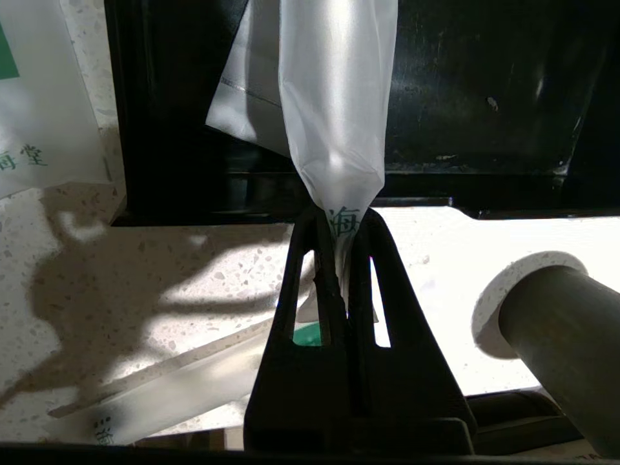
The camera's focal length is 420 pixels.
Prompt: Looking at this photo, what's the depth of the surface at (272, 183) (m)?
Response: 0.174 meters

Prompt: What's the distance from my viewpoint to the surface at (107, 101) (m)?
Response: 0.168 meters

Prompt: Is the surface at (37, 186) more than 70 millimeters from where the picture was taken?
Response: yes

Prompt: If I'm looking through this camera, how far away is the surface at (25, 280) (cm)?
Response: 19.2 centimeters

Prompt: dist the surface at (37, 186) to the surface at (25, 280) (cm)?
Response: 5.3 centimeters

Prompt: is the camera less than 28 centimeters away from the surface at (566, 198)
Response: yes

